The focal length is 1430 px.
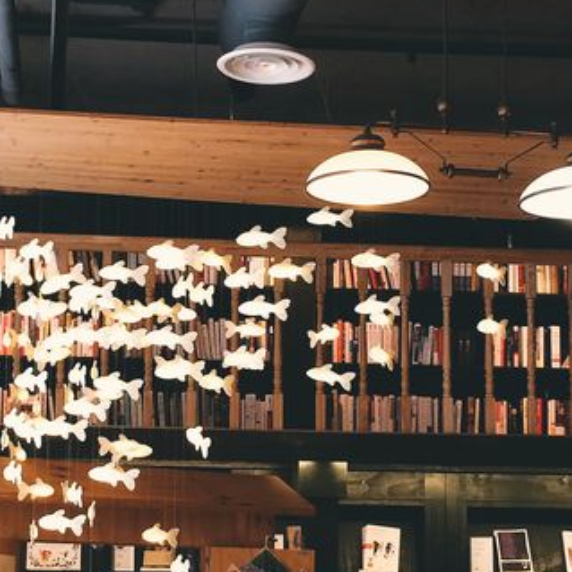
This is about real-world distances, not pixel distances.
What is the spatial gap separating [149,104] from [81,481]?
13.2 feet

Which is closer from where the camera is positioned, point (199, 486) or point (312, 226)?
point (199, 486)

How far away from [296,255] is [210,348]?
709 mm

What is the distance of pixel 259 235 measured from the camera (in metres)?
7.05

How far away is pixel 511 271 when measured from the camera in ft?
26.4

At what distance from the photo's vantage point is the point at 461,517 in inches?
305

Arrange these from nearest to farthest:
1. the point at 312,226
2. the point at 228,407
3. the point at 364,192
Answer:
the point at 364,192
the point at 228,407
the point at 312,226

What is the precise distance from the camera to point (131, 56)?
28.0 ft

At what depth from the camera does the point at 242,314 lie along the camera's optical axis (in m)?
7.39

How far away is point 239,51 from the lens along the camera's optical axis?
5641mm

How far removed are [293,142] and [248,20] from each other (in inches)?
23.5

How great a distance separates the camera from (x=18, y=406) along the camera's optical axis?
706 cm

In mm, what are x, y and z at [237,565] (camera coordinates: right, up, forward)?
(-205, -1188, 6018)

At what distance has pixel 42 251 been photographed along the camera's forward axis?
6771mm

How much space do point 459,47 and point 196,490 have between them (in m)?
2.85

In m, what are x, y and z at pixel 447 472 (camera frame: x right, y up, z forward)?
(0.87, -1.01, 7.74)

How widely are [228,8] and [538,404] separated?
110 inches

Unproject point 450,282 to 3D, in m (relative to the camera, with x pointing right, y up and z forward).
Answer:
(0.86, 0.02, 7.52)

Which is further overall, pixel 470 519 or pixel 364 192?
pixel 470 519

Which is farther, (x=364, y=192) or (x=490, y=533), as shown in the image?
(x=490, y=533)

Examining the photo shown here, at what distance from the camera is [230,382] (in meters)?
7.22

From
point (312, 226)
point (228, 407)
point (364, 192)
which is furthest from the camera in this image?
point (312, 226)

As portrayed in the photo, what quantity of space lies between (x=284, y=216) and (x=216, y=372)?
6.63 feet
